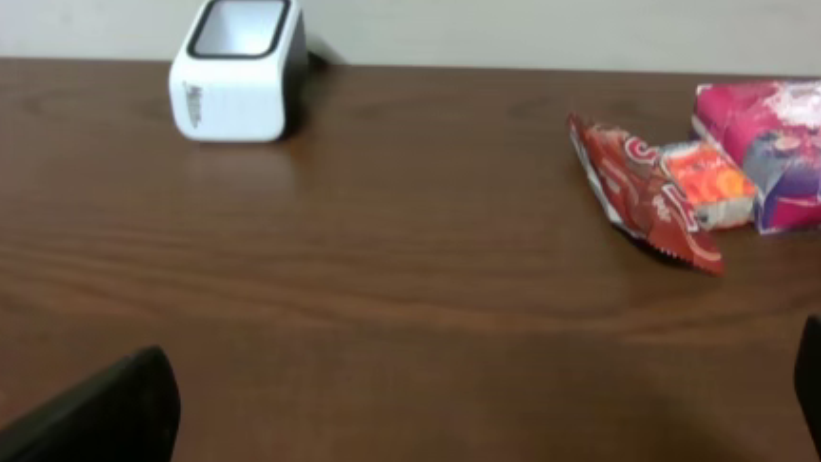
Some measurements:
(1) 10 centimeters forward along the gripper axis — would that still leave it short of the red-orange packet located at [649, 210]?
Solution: Yes.
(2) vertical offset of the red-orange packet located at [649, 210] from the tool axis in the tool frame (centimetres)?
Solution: down: 10.5
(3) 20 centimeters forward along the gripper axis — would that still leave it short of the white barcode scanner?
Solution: Yes.
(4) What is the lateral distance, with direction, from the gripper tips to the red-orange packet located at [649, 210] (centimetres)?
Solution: right: 10.5
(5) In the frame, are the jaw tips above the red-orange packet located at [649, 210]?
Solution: No.
